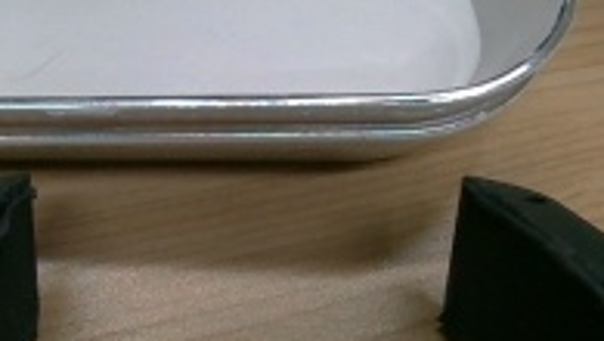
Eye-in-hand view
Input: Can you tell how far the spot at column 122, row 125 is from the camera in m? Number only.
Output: 0.091
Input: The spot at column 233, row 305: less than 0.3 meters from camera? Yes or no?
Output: yes
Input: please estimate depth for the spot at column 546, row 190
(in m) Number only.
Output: 0.127
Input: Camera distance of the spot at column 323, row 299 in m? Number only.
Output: 0.108
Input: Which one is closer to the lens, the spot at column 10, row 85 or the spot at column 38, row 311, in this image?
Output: spot at column 38, row 311
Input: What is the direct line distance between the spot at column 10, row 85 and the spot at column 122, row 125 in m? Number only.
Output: 0.038
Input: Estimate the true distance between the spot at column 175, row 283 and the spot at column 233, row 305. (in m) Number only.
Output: 0.010
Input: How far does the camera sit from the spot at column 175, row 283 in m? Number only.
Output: 0.105
